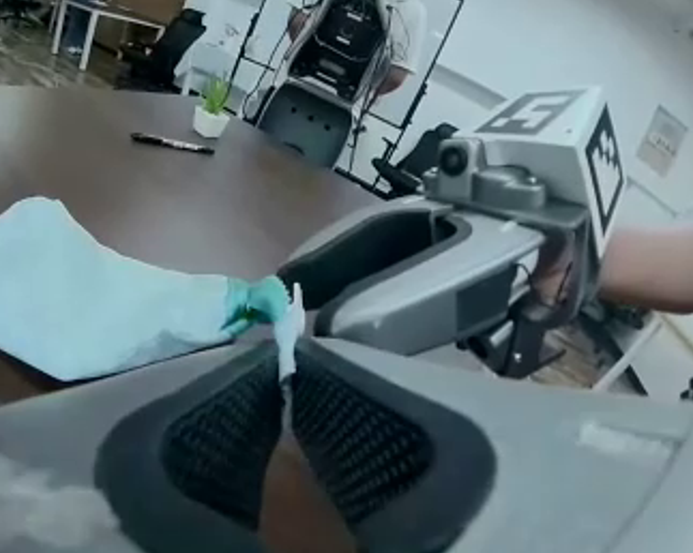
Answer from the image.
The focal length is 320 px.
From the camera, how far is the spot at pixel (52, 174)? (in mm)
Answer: 240
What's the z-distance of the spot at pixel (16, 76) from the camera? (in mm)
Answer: 1444
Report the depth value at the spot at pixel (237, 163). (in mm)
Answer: 497
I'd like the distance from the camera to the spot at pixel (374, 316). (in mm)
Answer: 121
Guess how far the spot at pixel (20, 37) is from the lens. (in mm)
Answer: 1947
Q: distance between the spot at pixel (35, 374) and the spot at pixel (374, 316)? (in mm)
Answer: 189
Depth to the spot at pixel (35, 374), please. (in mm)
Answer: 139
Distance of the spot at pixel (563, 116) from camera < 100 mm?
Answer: No
